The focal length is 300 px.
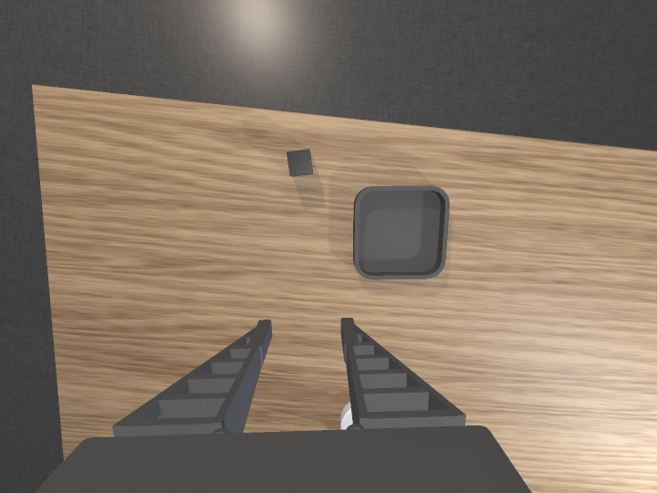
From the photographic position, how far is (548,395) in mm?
516

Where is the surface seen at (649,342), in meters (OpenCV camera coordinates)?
(0.544, 0.163, 0.501)

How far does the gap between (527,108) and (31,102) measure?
5.694 ft

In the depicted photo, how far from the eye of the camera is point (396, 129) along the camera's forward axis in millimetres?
427

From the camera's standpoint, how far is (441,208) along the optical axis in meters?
0.444

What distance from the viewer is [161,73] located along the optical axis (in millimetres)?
1008

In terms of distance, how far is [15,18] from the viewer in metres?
0.968

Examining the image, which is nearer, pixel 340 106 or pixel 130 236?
pixel 130 236

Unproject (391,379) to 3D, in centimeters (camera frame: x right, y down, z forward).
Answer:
(2.2, 4.6, 10.3)

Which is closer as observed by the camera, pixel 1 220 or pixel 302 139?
pixel 302 139

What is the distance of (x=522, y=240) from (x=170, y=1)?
1.251 metres

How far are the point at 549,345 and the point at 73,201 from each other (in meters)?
0.788

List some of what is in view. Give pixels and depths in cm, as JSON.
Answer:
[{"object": "tray", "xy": [401, 232], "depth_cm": 45.3}, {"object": "cube", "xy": [299, 162], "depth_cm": 40.2}]

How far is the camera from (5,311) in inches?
45.45

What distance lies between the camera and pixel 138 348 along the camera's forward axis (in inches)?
18.98

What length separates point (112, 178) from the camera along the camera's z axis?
16.98 inches

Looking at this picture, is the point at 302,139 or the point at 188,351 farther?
the point at 188,351

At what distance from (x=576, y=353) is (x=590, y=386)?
7.3 centimetres
